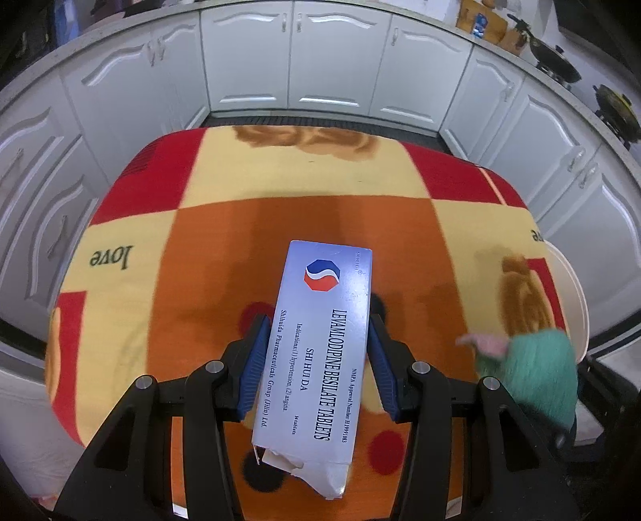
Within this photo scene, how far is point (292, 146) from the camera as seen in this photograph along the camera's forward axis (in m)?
0.260

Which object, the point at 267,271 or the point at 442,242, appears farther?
the point at 442,242

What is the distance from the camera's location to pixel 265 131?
274 millimetres

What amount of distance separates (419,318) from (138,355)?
0.216m

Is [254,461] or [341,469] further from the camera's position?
[254,461]

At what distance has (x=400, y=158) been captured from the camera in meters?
0.270

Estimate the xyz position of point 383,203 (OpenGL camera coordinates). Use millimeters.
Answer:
(64, 56, -227)

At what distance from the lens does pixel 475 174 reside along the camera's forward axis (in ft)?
0.930

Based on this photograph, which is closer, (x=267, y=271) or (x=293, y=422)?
(x=293, y=422)

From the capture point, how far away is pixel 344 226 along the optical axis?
21.0 centimetres

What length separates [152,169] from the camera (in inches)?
9.18

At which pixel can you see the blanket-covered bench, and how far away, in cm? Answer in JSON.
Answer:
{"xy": [208, 248], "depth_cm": 18.8}

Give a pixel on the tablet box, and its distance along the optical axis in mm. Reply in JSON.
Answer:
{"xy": [320, 340], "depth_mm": 106}

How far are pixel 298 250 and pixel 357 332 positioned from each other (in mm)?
52

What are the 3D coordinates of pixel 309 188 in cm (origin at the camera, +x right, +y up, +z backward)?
(-0.8, 7.0, -22.9)

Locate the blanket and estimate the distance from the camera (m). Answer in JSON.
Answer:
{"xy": [208, 192], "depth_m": 0.218}

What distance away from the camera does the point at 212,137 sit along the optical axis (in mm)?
264

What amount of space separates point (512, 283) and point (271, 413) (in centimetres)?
25.1

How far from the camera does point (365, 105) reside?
1.162m

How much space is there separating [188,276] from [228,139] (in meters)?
0.184
